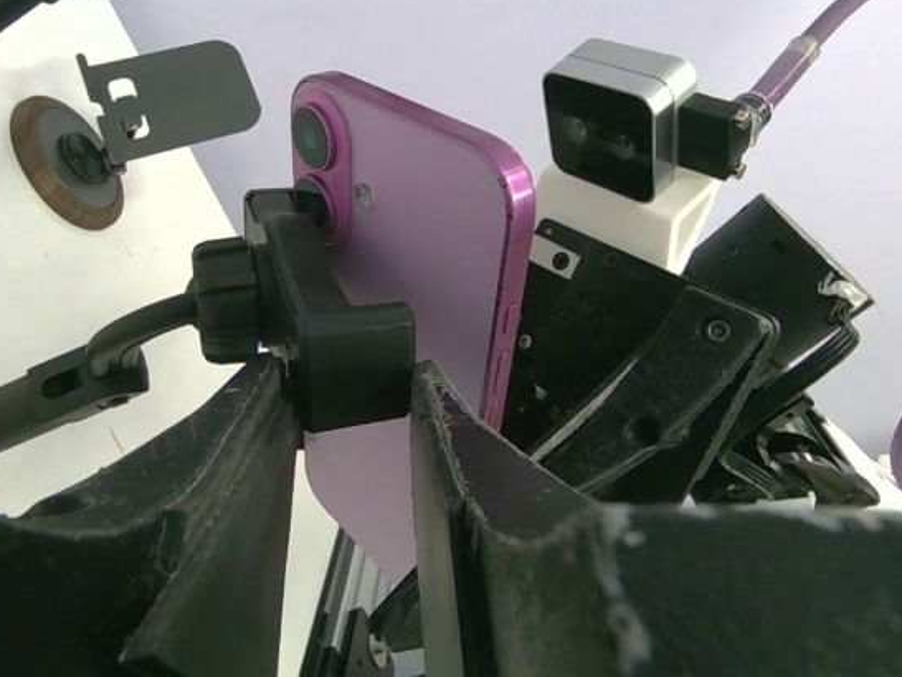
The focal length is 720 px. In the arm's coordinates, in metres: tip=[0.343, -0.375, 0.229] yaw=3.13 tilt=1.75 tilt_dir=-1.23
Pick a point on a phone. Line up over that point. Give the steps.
Phone: at (420, 180)
Where the gripper would land: (352, 368)
Gap right in the picture ≈ -0.025 m (measured parallel to the ground, though from here the point appears right of the landing spot)
Gap up in the picture ≈ 0.015 m
Picture right, in the arm's axes = (cos(yaw), sin(yaw)) = (cos(3.13), sin(3.13)) = (-1.000, 0.012)
Picture up, in the arm's axes = (-sin(yaw), cos(yaw)) = (-0.012, -1.000)
Move = gap right * picture right + gap up * picture up = -0.025 * (-1.000, 0.012) + 0.015 * (-0.012, -1.000) = (0.025, -0.015) m
Goal = tip + move = (0.343, -0.375) + (0.025, -0.015) = (0.368, -0.390) m
Distance to move = sqrt(0.025^2 + (-0.015)^2) = 0.029 m
Lined up to begin with (within 0.02 m)? 0.029 >= 0.02, so no
